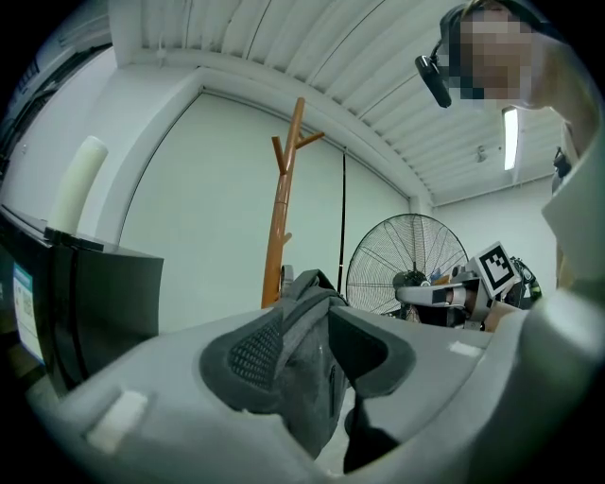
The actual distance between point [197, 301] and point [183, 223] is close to 0.50 m.
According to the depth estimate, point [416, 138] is 1.45 m from the camera.
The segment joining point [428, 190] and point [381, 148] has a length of 1.74 m.
